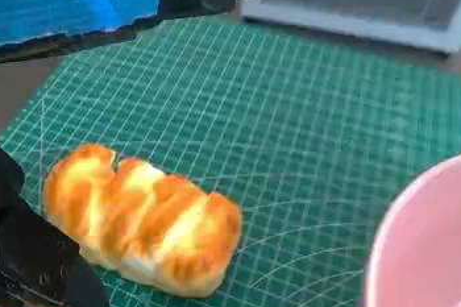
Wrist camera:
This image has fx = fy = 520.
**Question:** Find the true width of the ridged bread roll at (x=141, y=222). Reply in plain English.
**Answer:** I'd estimate 5.8 cm.

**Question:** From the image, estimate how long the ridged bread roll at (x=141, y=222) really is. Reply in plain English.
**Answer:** Maybe 10.8 cm.

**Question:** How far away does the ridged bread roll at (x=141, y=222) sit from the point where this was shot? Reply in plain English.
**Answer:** Around 26.6 cm.

